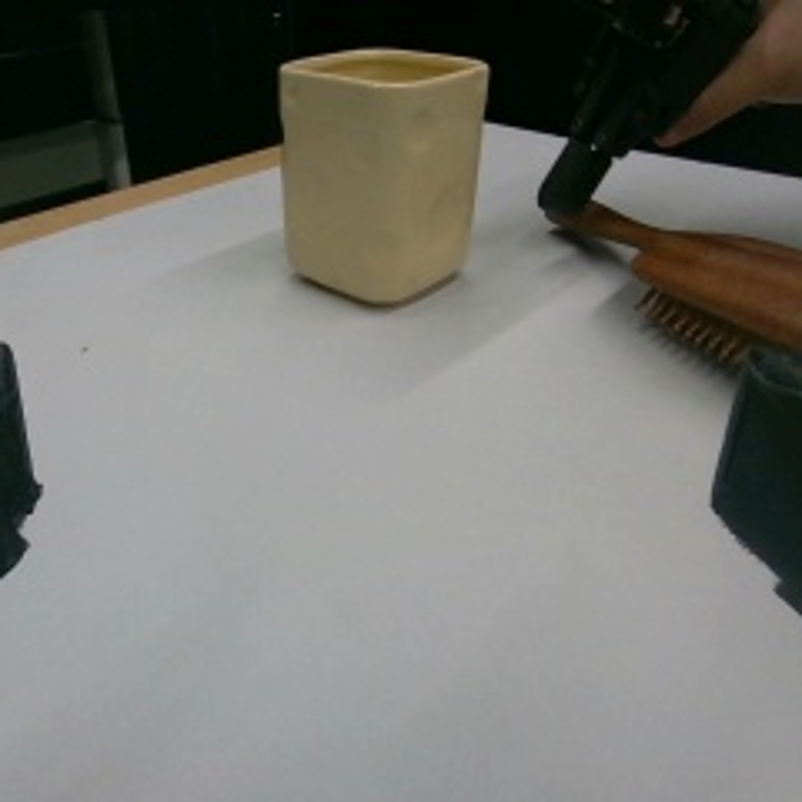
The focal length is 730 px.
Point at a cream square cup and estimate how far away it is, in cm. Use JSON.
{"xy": [379, 108], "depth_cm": 31.5}
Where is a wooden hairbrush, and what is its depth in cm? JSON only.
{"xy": [743, 292], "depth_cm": 30.5}
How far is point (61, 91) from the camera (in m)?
1.985
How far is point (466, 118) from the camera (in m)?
0.345
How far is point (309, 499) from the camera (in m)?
0.256
